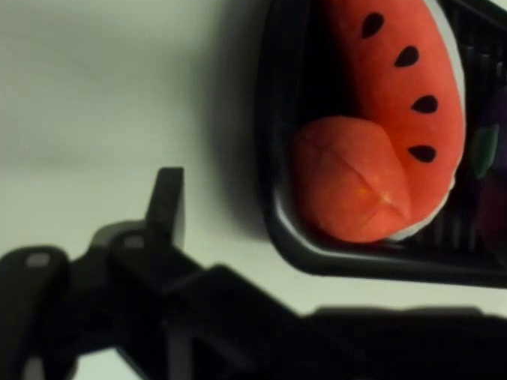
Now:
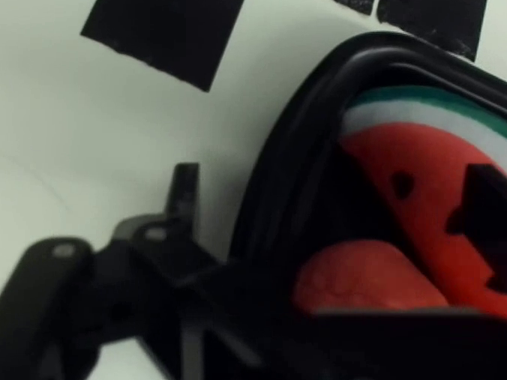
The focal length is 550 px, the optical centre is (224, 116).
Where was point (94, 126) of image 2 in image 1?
[112, 9]
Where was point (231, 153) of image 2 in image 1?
[222, 24]
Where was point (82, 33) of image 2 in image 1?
out of view
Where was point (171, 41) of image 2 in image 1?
out of view
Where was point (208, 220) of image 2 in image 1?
[213, 83]
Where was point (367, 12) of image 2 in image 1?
out of view
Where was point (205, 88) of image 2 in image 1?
out of view
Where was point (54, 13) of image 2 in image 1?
out of view
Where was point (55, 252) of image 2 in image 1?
on the gripper
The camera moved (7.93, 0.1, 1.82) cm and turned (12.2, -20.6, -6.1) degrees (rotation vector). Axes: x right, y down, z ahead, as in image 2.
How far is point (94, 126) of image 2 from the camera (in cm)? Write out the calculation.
Same point in image 1: (112, 9)
Lens distortion: small
Corrected for the turn = (112, 9) rotated by (-12.2, 20.6, 6.1) degrees = (318, 128)
Parallax in x = 318 - 94 = 224 px
Pixels from centre = 318 - 224 = 94 px
Depth = (focal length · move right - pixels from centre · move ahead) / parallax = (550 · 7.93 - 94 · 1.82) / 224 = (4361.5 - 171.08) / 224 = 4190.42 / 224 = 18.7 cm
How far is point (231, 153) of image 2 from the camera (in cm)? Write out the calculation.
Same point in image 1: (222, 24)
Lens distortion: small
Corrected for the turn = (222, 24) rotated by (-12.2, 20.6, 6.1) degrees = (432, 152)
Parallax in x = 432 - 231 = 201 px
Pixels from centre = 432 - 224 = 208 px
Depth = (focal length · move right - pixels from centre · move ahead) / parallax = (550 · 7.93 - 208 · 1.82) / 201 = (4361.5 - 378.56) / 201 = 3982.94 / 201 = 19.8 cm
